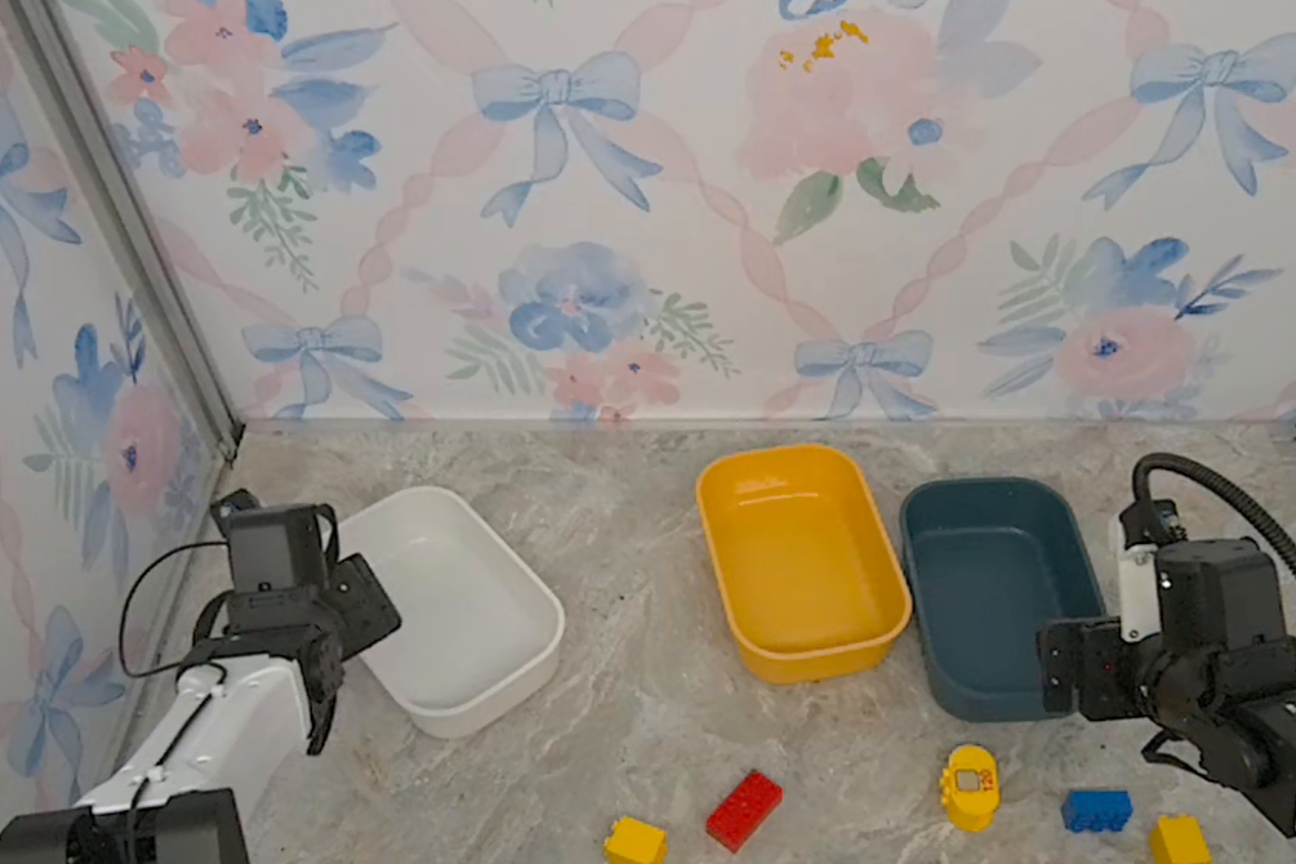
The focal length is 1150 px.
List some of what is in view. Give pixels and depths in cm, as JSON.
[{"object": "yellow rounded 120 lego", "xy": [972, 772], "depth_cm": 94.6}, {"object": "yellow square lego", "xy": [634, 847], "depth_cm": 90.9}, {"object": "yellow plastic container", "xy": [803, 563], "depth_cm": 116.4}]
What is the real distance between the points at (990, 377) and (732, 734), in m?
0.50
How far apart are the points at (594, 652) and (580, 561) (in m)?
0.11
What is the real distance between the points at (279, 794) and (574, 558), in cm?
34.3
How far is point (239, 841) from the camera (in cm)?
50.1
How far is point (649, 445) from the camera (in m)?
1.22
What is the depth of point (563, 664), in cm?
103.8
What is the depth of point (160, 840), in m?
0.47
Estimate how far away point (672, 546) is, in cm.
113.4
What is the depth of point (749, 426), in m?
1.26
